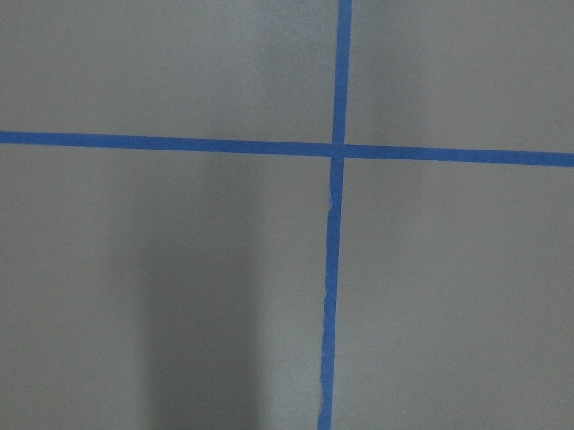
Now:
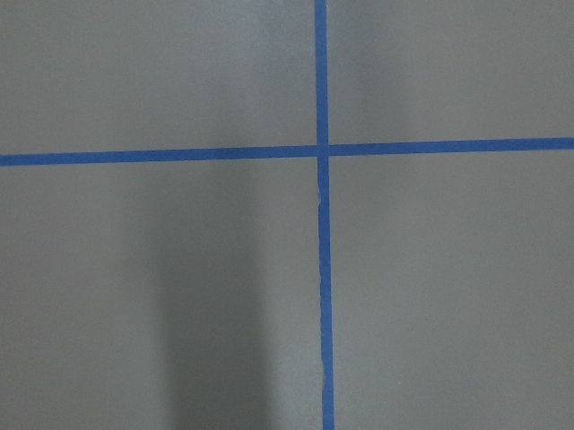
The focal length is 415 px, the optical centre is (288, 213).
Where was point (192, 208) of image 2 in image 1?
[187, 204]
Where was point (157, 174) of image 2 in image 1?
[150, 163]
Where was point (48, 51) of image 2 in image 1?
[36, 16]
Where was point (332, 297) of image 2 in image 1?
[337, 314]
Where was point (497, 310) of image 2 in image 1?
[517, 339]
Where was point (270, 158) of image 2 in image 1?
[278, 154]
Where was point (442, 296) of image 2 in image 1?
[458, 321]
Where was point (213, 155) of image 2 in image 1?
[214, 147]
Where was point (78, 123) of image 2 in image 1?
[65, 100]
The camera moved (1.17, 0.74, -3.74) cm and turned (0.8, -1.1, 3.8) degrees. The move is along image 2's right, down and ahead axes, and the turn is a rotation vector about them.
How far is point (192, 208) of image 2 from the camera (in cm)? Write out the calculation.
Same point in image 1: (187, 204)
Lens distortion: small
Corrected for the turn = (187, 204) rotated by (-0.8, 1.1, -3.8) degrees = (195, 216)
Disparity in y = 216 - 208 = 8 px, too small to triangulate
Estimated depth: about 36.4 cm
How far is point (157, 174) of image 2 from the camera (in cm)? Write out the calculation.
Same point in image 1: (150, 163)
Lens distortion: small
Corrected for the turn = (150, 163) rotated by (-0.8, 1.1, -3.8) degrees = (156, 178)
Disparity in y = 178 - 174 = 4 px, too small to triangulate
Estimated depth: about 36.5 cm
